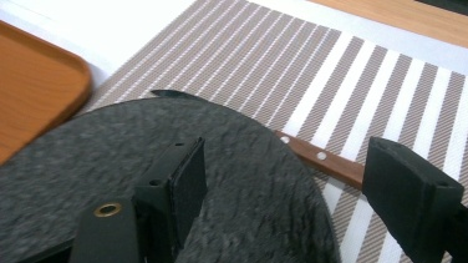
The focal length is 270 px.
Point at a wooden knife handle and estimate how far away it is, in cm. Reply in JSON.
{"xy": [346, 171], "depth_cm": 17.7}
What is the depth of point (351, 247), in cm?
16.2
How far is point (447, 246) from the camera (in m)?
0.074
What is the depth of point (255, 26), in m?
0.255
